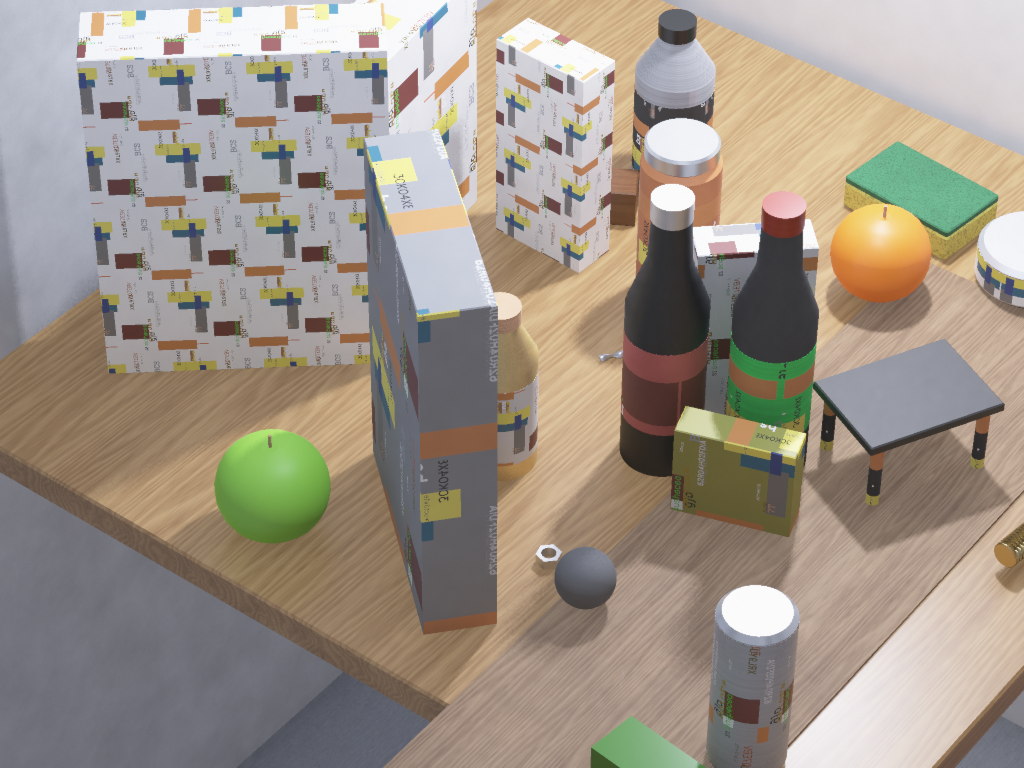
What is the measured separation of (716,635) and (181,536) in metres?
0.437

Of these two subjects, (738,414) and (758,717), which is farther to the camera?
(738,414)

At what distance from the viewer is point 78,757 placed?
271.0 cm

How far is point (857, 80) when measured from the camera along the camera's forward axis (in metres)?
2.676

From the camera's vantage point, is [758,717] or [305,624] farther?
[305,624]

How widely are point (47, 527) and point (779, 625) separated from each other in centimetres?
76.0

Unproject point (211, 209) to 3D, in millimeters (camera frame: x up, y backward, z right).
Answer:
(125, -2280, -215)

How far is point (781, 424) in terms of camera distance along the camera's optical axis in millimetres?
2248

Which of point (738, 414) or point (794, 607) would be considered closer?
point (794, 607)

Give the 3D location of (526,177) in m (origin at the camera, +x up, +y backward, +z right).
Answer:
(0.159, -2.450, 0.011)

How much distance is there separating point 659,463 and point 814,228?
0.318 metres

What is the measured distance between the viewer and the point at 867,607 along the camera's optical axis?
86.33 inches

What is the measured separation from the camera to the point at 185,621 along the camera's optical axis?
9.056 feet

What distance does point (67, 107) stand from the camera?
2326 mm

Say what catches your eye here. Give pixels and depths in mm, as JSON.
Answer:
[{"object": "sponge", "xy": [924, 196], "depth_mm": 2497}]

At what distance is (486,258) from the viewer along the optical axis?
2.482m

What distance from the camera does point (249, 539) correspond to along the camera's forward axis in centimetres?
224.3

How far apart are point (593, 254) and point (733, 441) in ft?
1.031
